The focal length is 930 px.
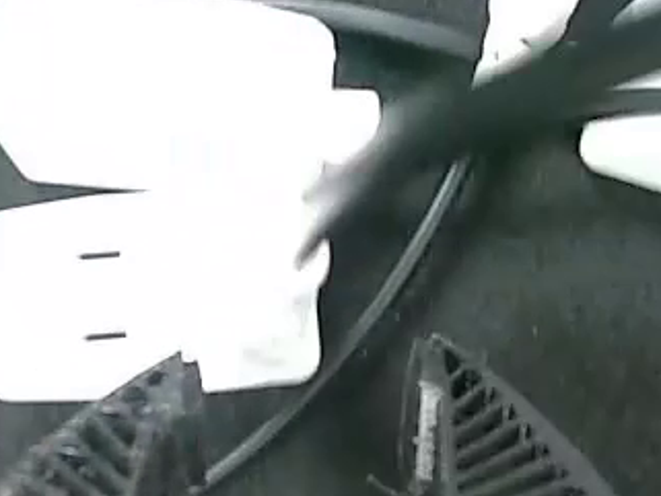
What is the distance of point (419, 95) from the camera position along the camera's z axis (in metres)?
0.158

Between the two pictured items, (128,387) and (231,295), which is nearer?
(128,387)

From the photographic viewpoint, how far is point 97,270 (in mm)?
146

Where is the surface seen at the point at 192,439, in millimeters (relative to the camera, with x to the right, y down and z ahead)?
(-18, 26, 124)

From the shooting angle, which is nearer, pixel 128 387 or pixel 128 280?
pixel 128 387

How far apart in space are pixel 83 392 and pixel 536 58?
88 millimetres

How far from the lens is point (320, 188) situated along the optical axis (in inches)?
5.67

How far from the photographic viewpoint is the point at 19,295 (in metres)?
0.145

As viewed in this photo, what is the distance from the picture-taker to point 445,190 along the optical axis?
15.7cm

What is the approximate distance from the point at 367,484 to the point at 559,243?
5.1cm

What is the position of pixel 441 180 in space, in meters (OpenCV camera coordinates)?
(0.019, -0.011, 0.158)

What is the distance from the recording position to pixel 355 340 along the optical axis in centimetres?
15.5

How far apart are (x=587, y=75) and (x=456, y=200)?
2.9cm

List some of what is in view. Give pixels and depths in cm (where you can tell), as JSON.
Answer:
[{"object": "thin black cable", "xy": [414, 241]}, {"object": "socket block", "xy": [138, 317], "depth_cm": 14.5}]

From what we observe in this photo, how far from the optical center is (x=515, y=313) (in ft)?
0.514

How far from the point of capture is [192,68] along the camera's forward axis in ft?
0.459
